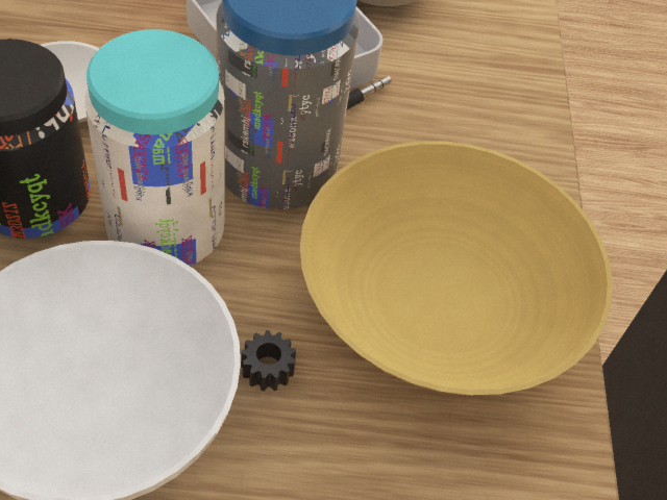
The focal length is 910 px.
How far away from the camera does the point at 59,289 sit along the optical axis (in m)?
0.518

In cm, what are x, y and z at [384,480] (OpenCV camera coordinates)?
(2.7, 12.5, 49.3)

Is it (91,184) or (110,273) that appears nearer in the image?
(110,273)

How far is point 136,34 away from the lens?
48.8 cm

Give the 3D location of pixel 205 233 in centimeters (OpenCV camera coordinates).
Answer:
(-7.7, -1.0, 54.5)

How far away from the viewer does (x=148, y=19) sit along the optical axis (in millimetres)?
702

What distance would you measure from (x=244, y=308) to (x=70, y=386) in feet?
0.367

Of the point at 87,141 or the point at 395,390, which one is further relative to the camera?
the point at 87,141

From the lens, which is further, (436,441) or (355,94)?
(355,94)

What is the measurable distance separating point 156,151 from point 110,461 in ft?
0.546

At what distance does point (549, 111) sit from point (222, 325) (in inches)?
12.70

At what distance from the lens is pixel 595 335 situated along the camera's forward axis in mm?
507

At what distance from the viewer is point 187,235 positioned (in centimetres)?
53.3

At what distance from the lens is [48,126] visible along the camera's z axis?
1.652ft

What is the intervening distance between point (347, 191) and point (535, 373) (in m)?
0.160

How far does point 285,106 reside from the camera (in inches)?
20.38

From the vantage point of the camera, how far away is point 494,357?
1.768ft

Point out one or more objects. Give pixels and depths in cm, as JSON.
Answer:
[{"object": "bowl", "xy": [455, 268], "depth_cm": 57.9}, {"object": "jar", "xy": [16, 136], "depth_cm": 49.5}, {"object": "gear", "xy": [264, 371], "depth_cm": 50.7}]
